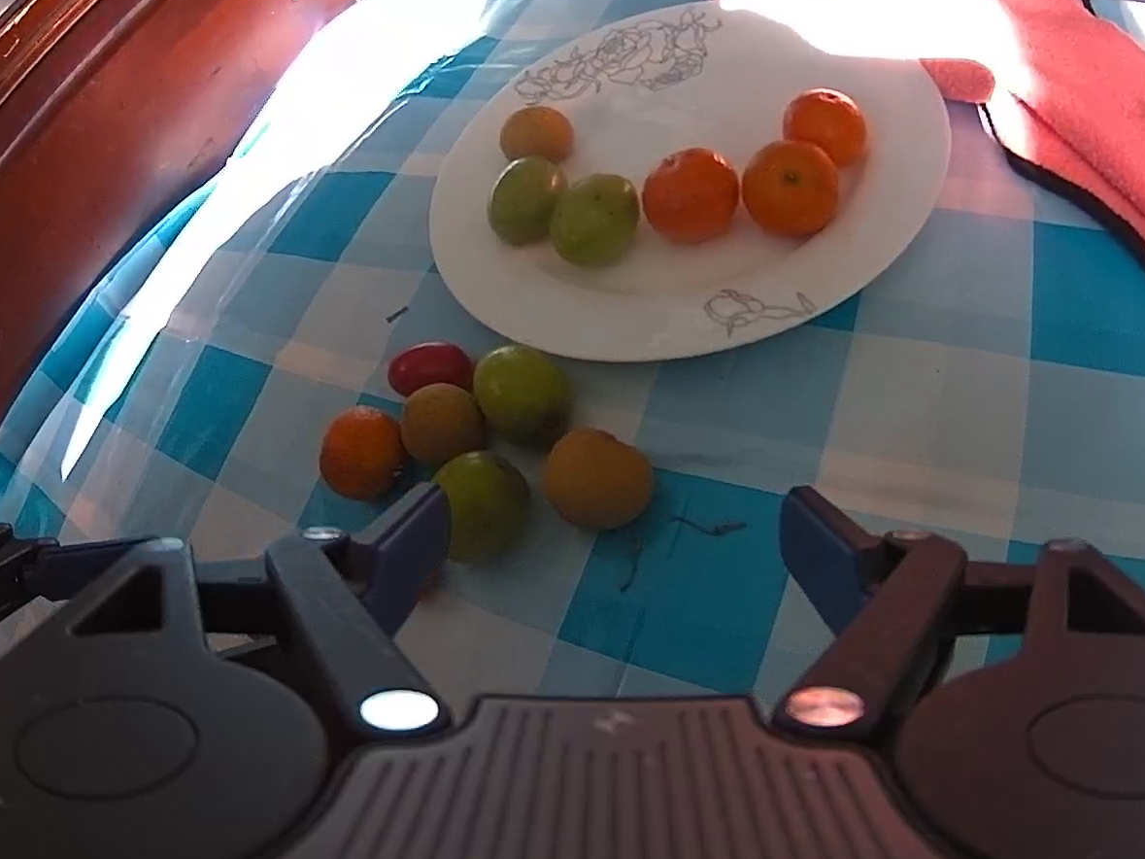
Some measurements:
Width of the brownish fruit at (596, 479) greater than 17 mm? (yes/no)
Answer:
Yes
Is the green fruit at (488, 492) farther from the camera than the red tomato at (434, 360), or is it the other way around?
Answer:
The red tomato is further away.
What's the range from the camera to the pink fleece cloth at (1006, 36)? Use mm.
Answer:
223 mm or so.
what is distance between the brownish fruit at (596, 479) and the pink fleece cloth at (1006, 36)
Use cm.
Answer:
Around 21.4 cm, point to point.
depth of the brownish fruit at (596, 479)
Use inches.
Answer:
It's about 7.7 in away.
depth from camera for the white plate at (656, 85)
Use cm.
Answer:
Around 31.6 cm.
